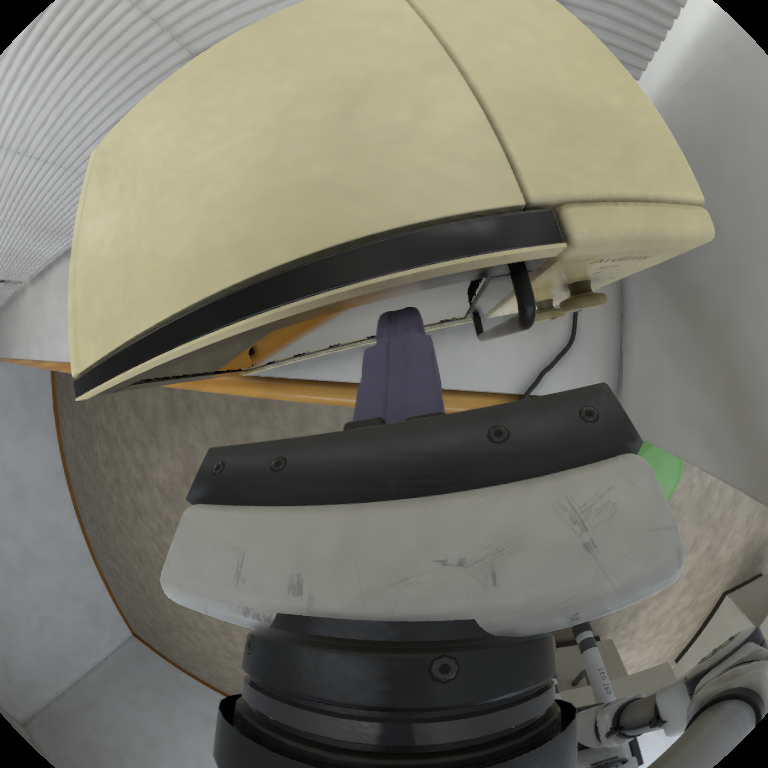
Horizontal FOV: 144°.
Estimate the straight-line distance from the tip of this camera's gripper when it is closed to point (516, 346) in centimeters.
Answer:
30.7

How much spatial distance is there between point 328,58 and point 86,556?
5.19 metres

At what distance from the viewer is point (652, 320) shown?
0.28 meters

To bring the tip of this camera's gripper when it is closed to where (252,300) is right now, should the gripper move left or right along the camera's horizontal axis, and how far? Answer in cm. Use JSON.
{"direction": "left", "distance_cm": 7.0}

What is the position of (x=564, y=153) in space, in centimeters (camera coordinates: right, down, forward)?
(8.1, -10.4, 9.2)

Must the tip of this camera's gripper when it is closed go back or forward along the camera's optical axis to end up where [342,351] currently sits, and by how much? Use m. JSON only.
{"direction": "forward", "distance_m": 0.299}

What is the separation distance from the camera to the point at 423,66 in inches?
3.84

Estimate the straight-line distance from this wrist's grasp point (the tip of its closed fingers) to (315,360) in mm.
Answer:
329

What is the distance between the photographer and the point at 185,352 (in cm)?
15.1

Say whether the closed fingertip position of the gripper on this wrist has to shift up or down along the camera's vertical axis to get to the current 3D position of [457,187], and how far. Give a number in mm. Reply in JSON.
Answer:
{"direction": "up", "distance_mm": 52}

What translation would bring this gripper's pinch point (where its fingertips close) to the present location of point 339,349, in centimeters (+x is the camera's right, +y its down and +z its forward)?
(-7.0, -1.8, 26.2)

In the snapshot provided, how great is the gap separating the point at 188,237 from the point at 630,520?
20.6 centimetres

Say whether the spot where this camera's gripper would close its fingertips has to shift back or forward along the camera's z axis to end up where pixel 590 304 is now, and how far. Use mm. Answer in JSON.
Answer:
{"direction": "forward", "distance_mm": 23}

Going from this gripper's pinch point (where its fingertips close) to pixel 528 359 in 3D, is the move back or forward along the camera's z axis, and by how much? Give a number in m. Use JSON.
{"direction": "forward", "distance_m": 0.248}

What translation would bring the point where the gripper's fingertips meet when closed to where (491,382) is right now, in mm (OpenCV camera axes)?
(142, 27, 262)

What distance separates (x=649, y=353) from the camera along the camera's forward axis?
28.9 cm

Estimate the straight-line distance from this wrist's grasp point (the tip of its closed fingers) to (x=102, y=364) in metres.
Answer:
0.22

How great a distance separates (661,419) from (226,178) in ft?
1.53

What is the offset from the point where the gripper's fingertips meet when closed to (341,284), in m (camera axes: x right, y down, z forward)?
(-0.027, -0.012, -0.031)

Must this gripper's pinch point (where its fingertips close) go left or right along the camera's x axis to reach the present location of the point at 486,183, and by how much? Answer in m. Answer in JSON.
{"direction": "right", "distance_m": 0.033}
